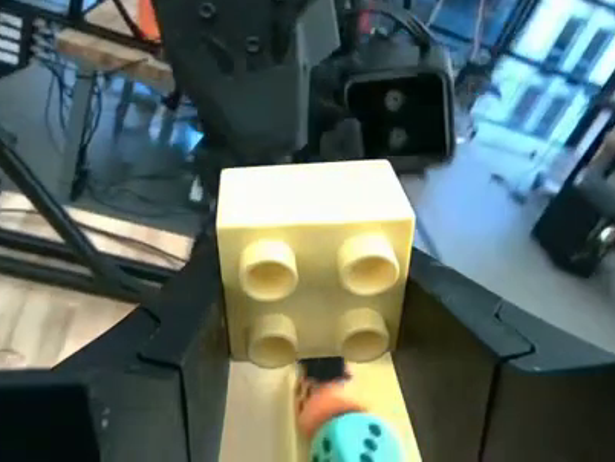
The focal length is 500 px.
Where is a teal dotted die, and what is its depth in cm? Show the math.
Pixel: (354, 439)
Opposite edges: (314, 437), (395, 437)
Apparent span = 395 - 314 = 81 px
Physical span ≈ 9.2 cm
Distance from the camera = focal length * physical span / apparent span = 500 * 9.2 / 81 = 56.8 cm
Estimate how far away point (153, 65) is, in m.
1.579
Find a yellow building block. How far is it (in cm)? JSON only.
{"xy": [312, 217], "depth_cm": 8.0}
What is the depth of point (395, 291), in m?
0.087
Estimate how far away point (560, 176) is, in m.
4.334
